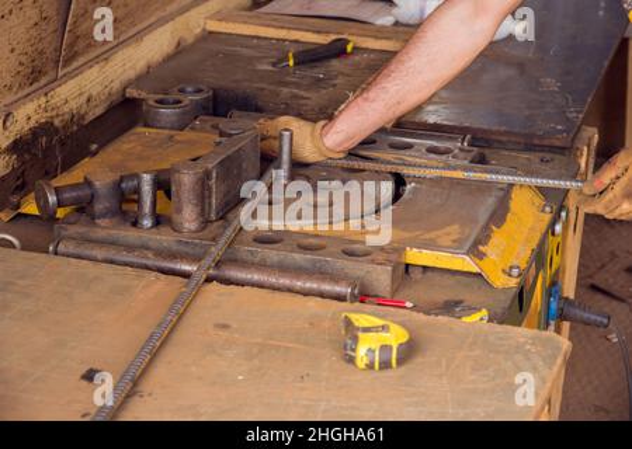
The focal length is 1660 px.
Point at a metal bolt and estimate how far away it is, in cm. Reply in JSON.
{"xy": [146, 199], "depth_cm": 207.0}
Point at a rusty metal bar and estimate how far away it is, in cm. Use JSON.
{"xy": [216, 272], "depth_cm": 198.8}
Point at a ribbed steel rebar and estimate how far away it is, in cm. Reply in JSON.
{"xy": [452, 173], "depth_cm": 219.0}
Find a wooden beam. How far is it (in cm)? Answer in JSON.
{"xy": [309, 30], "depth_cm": 286.1}
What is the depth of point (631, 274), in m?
3.657
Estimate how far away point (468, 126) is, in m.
2.420
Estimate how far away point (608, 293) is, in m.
3.557
